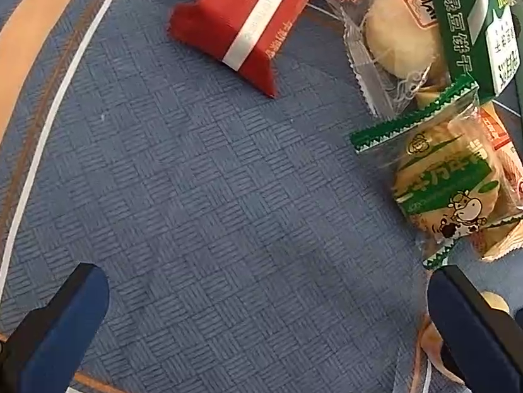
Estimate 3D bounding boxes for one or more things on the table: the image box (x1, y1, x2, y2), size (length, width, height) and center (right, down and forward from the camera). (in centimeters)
- clear plastic bag: [350, 76, 507, 269]; [7.5, 3.8, 4.6]; [8.2, -0.5, 16.2] cm

